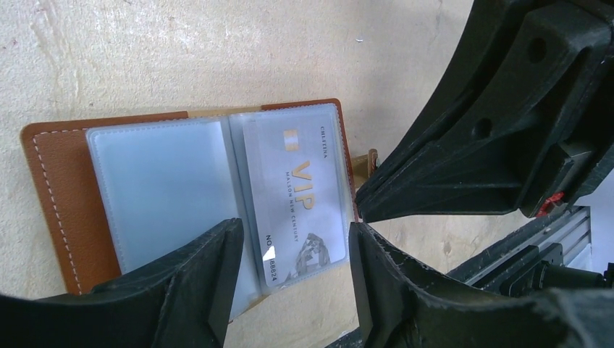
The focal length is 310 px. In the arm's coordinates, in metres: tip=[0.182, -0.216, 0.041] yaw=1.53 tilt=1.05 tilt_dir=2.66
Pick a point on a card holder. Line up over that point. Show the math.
Card holder: at (51, 188)
Where the gripper would land: (274, 224)
Error right in the image ~ -0.093 m
Error up in the image ~ 0.017 m
Image right, in the arm's axes = (cos(yaw), sin(yaw)) = (cos(1.53), sin(1.53)) = (0.041, 0.999)
Image up, in the arm's axes = (-sin(yaw), cos(yaw)) = (-0.999, 0.041)
Move = error right * image right + error up * image up = -0.093 * (0.041, 0.999) + 0.017 * (-0.999, 0.041) = (-0.021, -0.092) m
Target = tip + move = (0.182, -0.216) + (-0.021, -0.092) = (0.161, -0.308) m
Distance to move = sqrt((-0.021)**2 + (-0.092)**2) = 0.094 m
Lined up already (within 0.02 m)? 0.094 >= 0.02, so no
